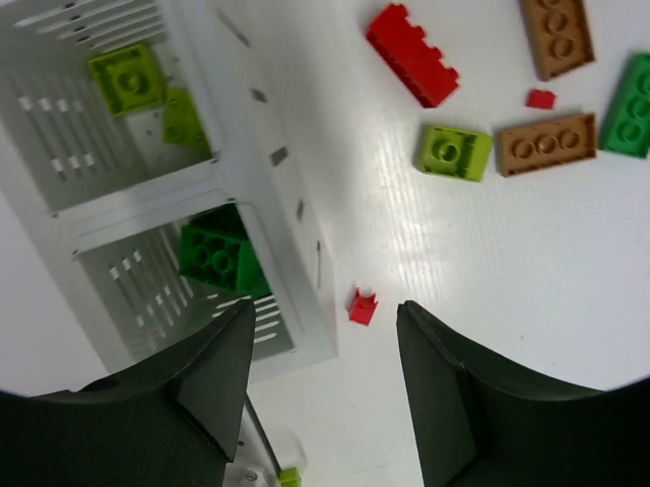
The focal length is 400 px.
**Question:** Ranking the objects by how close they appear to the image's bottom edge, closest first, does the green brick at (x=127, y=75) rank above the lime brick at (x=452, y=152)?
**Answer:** no

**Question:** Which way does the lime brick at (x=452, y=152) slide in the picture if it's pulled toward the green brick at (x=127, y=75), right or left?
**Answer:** left

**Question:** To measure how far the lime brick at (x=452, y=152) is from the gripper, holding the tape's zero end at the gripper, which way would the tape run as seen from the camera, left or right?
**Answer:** right

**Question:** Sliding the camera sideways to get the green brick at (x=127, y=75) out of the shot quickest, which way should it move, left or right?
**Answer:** right

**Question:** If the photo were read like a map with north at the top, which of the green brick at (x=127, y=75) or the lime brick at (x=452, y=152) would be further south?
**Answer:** the lime brick

